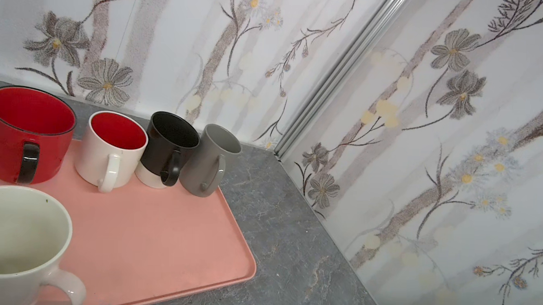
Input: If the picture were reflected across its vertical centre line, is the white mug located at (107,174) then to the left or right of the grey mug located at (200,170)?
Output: right
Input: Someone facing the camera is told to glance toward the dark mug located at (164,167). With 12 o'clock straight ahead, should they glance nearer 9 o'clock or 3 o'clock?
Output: 3 o'clock
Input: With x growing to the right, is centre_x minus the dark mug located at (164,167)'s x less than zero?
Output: no
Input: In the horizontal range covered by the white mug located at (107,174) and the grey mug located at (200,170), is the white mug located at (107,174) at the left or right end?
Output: left
